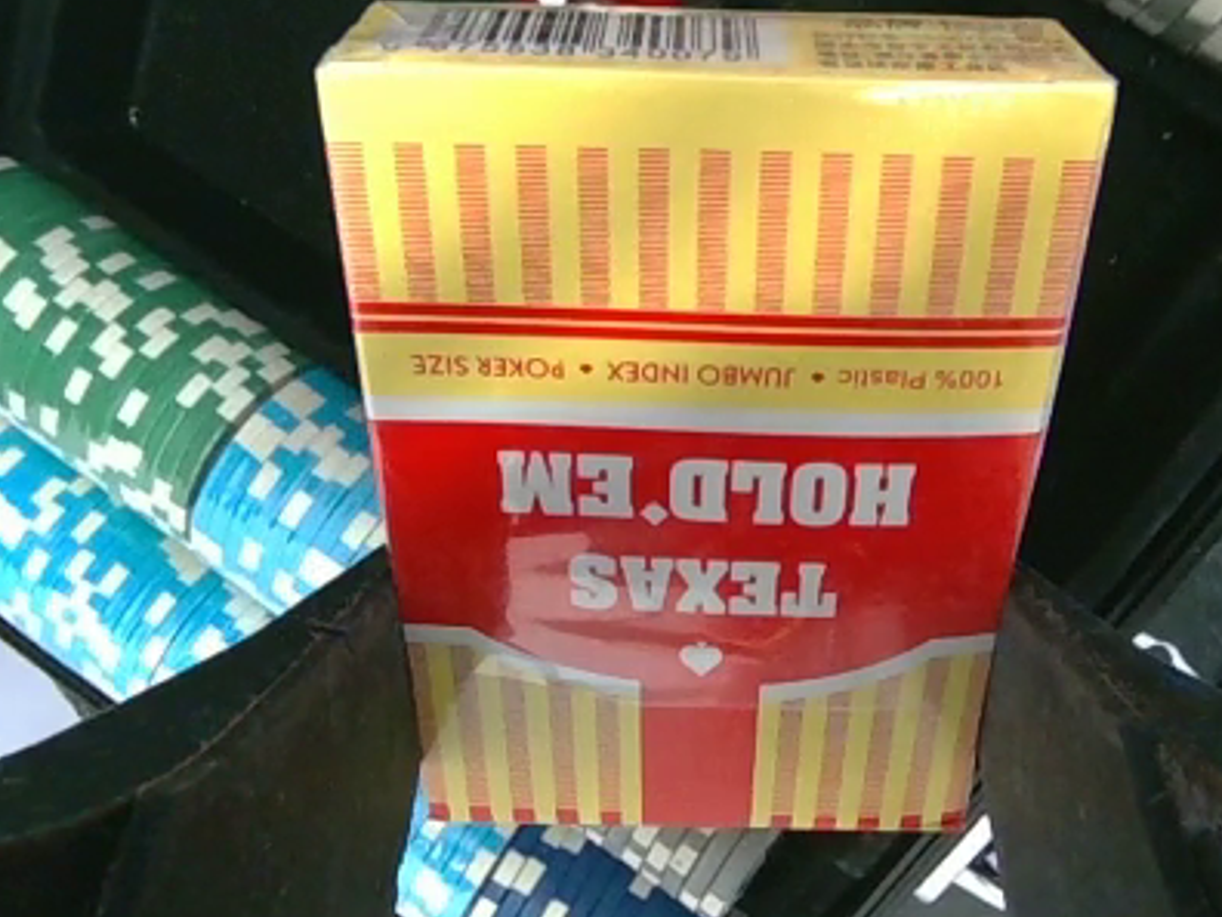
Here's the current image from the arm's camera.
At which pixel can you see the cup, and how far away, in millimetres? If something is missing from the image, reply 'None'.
None
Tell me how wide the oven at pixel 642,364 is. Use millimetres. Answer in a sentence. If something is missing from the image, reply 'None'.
None
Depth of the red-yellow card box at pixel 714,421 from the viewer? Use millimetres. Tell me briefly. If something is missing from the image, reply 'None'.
About 114 mm.
